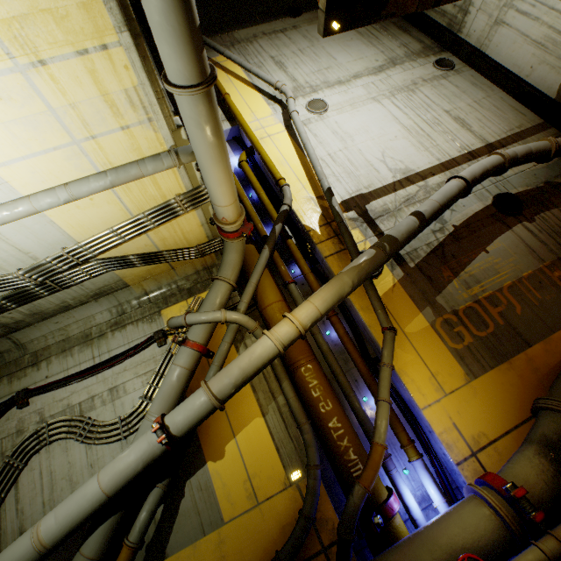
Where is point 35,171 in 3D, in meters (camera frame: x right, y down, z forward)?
(-3.29, -1.47, 3.77)

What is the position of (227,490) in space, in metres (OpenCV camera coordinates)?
(-0.99, 3.93, 5.25)

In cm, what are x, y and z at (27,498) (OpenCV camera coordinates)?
(-473, 408, 525)

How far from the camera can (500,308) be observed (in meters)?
6.69

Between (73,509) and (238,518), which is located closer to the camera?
(73,509)

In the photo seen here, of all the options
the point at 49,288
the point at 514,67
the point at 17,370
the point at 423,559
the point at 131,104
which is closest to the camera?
the point at 131,104

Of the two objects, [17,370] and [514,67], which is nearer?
[17,370]

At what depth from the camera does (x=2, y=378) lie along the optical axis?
6211 millimetres

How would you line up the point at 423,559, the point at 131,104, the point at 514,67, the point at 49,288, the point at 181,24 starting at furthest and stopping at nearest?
the point at 514,67 > the point at 49,288 > the point at 423,559 > the point at 131,104 > the point at 181,24

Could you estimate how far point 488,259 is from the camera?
7273 millimetres

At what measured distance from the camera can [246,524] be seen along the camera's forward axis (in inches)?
198

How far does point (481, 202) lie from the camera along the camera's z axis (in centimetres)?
809

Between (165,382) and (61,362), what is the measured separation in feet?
9.38

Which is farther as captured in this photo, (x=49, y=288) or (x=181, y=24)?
(x=49, y=288)

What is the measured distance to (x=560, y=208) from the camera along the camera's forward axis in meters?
7.95

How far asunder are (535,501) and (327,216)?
6811 mm

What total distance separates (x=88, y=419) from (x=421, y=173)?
35.1ft

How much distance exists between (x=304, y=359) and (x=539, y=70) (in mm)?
12327

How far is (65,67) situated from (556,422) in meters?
8.47

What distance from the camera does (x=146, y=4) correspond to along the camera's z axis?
8.61 ft

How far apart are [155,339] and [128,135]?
4281 millimetres

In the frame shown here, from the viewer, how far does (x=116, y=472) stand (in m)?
4.37

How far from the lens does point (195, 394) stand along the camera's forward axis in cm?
492
